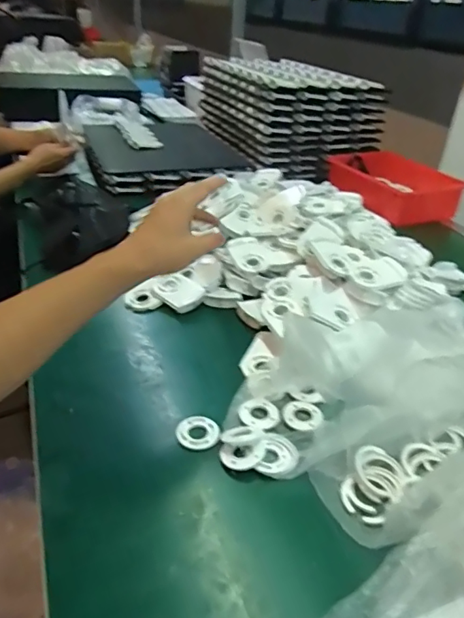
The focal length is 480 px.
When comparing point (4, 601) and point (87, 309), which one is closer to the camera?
point (87, 309)

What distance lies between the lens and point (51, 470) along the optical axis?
0.483 metres

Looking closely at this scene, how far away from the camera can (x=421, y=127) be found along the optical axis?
1.543 meters

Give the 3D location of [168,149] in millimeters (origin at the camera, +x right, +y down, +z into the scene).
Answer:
(-209, -528, 1583)

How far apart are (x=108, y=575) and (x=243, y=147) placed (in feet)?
3.983

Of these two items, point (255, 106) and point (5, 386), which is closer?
point (5, 386)

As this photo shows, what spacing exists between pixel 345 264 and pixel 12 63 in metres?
1.946

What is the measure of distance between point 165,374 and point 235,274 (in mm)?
231

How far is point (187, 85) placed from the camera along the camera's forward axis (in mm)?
2270

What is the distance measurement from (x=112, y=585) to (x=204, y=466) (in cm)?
13.3

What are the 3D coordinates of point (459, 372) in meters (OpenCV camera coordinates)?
(0.249, 0.069, 0.527)

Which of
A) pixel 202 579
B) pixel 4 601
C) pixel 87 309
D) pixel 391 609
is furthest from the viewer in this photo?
pixel 4 601

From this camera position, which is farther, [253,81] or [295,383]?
[253,81]

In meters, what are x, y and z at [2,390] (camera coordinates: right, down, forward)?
(-0.191, 0.068, 0.408)

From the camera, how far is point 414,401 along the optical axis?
53.1cm

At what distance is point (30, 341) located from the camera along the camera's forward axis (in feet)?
1.358

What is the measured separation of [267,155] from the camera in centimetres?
128.5

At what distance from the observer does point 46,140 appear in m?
1.250

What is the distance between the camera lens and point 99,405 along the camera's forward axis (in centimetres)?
55.8

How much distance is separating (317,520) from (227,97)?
1206 mm

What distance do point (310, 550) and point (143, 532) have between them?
21.6 cm

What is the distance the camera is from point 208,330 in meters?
0.695

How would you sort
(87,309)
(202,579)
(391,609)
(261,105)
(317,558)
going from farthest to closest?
1. (261,105)
2. (317,558)
3. (87,309)
4. (202,579)
5. (391,609)
